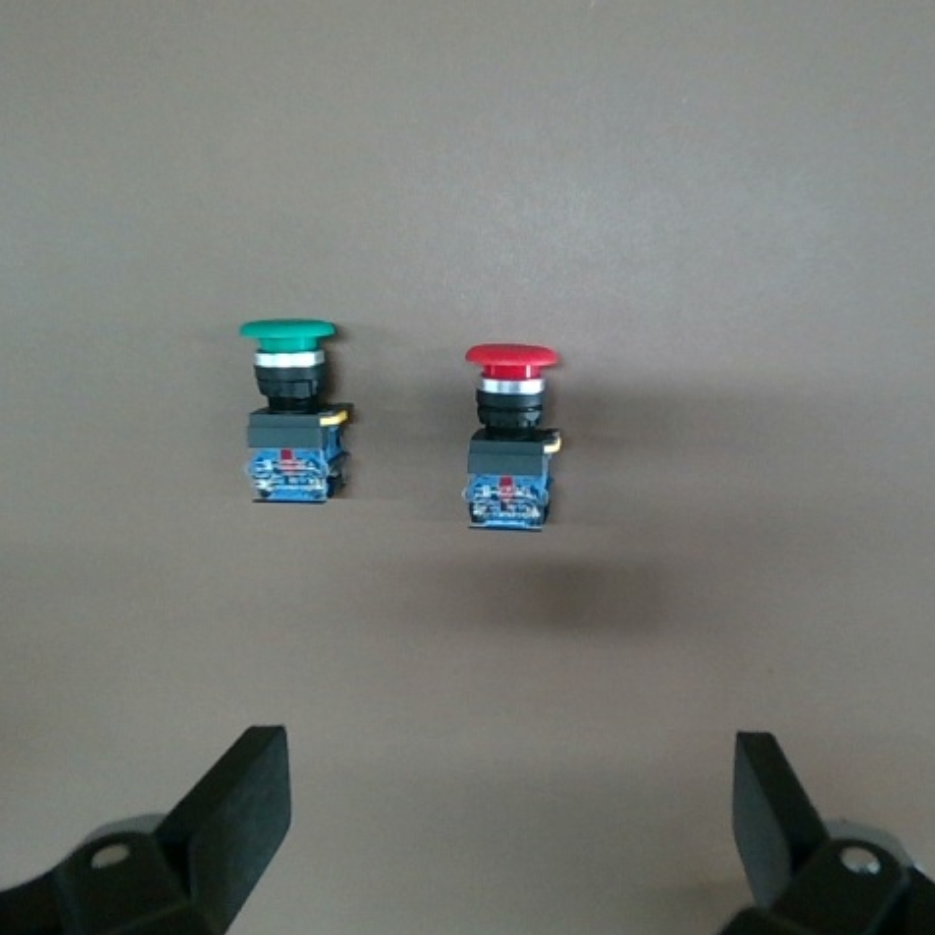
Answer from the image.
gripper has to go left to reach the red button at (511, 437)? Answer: Yes.
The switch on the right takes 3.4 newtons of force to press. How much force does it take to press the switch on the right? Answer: 3.4 newtons
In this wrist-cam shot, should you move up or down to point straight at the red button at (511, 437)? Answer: up
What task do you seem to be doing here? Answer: Picking up push-button switches
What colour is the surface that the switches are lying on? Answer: The surface is a greyish brown.
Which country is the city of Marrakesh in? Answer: Marrakesh is in Morocco.
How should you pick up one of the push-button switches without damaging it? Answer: Grip its body gently
